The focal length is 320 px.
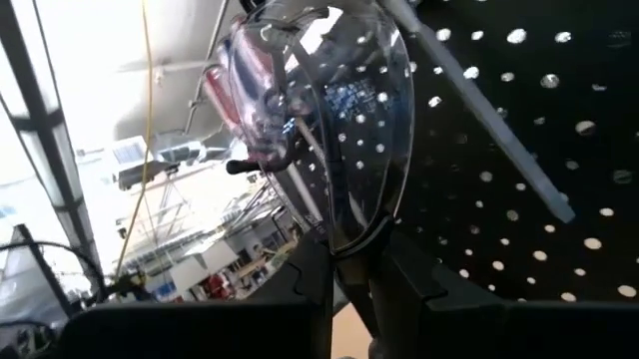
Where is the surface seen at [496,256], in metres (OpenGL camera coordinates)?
(0.103, -0.045, -0.191)

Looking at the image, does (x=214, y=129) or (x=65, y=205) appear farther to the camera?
(x=214, y=129)

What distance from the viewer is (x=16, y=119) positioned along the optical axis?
153.1 cm

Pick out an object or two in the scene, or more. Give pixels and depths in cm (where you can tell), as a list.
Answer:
- peg board (547, 122): 14.9 cm
- lens (348, 234)

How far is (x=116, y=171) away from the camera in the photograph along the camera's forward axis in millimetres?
3097

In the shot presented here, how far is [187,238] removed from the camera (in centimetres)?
436.3

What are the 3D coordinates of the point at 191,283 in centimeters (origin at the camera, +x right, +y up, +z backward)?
(-101.5, -78.2, -245.3)

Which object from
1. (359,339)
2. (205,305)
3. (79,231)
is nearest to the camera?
(205,305)

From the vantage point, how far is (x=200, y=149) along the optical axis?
400.7cm

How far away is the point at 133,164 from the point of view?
3185 millimetres

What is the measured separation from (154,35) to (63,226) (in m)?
1.775

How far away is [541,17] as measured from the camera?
5.41 inches

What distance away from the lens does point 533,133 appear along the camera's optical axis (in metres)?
0.155

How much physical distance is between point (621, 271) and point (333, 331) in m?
1.090

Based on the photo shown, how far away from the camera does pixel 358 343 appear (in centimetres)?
89.8

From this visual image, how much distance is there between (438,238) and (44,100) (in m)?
1.977

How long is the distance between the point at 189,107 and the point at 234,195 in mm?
1732

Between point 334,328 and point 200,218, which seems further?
point 200,218
